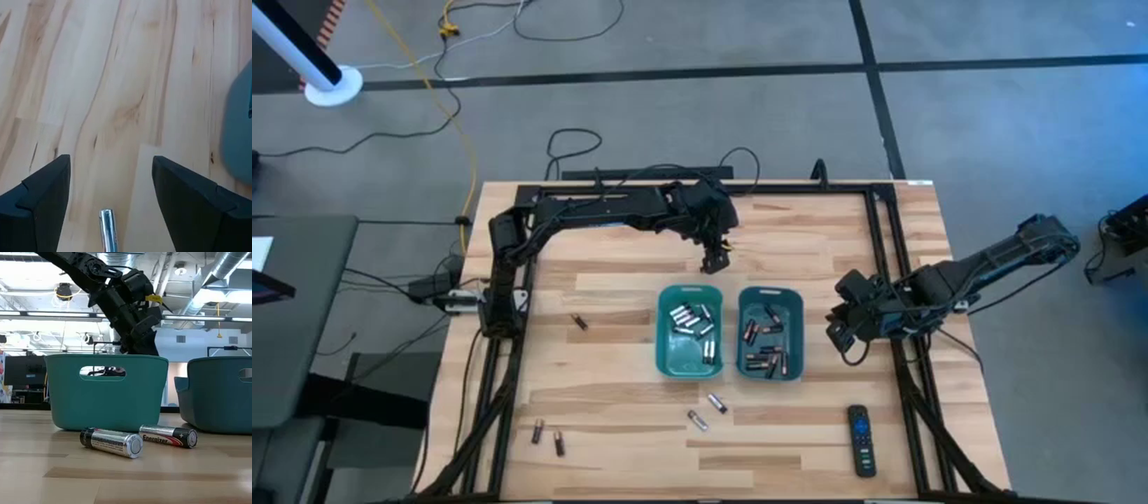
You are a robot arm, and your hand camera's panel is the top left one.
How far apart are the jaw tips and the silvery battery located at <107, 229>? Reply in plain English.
The gap from the gripper tips to the silvery battery located at <107, 229> is around 11.4 centimetres.

